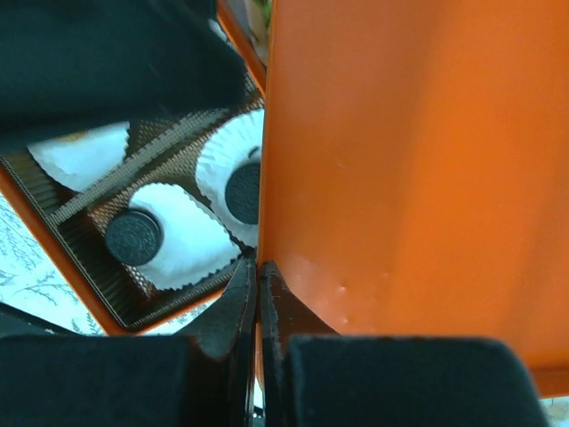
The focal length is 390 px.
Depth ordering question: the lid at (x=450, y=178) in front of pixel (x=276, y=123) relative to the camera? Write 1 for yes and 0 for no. 0
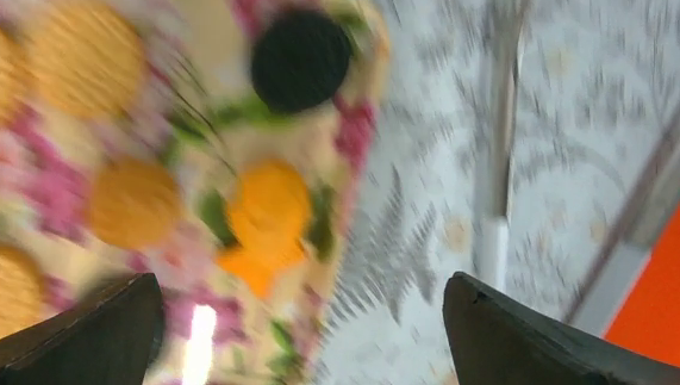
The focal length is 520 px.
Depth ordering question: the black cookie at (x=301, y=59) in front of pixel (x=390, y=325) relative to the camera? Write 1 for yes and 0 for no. 1
